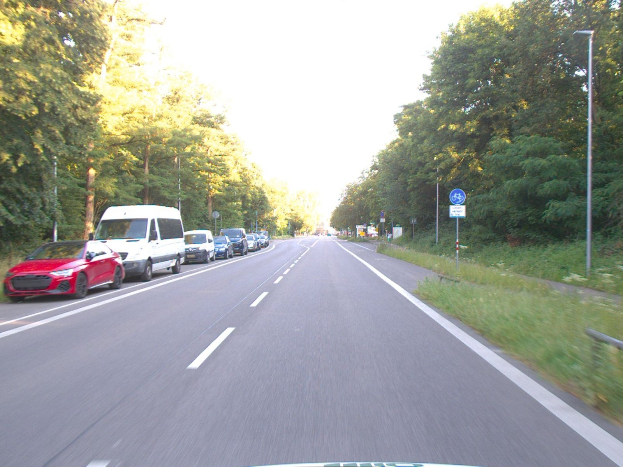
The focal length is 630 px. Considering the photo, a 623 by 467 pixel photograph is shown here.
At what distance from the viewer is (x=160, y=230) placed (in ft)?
76.0

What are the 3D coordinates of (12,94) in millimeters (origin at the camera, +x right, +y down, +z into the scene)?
(-9949, -4413, 21400)

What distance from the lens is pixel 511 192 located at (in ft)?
113

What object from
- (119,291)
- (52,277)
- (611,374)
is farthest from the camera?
(119,291)

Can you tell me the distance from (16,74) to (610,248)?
22.1 meters

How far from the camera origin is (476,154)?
40.0 m

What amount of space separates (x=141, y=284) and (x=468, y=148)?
84.6 ft

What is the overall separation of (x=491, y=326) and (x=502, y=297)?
5.65 feet

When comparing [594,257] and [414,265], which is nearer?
[594,257]

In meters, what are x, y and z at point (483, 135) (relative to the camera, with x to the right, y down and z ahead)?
(11.33, -6.17, 40.86)

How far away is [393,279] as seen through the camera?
65.7ft

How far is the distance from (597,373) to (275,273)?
16.7 m

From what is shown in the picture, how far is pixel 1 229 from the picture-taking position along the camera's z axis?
27729mm

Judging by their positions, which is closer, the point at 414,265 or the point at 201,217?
the point at 414,265

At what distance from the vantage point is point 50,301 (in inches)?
588

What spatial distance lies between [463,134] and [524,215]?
39.8 ft

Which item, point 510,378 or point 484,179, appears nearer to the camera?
point 510,378

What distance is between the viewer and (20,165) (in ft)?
80.3

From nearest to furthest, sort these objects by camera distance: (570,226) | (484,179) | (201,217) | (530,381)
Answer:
(530,381)
(570,226)
(484,179)
(201,217)

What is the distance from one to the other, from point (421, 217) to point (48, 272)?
50.7 metres

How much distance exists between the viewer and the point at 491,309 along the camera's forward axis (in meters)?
9.98

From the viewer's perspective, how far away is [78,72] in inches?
974

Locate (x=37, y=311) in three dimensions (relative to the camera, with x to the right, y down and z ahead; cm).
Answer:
(-546, 148, 1284)
